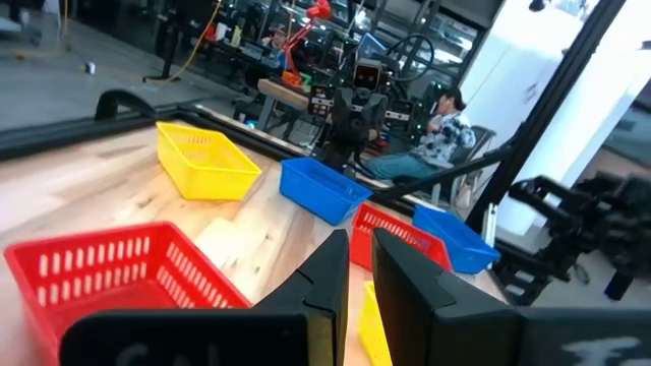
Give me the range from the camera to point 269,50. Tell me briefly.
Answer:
Looks like 155.5 inches.
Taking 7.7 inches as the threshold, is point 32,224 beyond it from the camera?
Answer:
yes
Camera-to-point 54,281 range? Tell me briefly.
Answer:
Looks like 9.4 inches.
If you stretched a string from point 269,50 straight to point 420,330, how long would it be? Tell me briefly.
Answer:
Looks like 169.0 inches.
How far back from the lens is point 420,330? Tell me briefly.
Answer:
Around 2.5 inches.
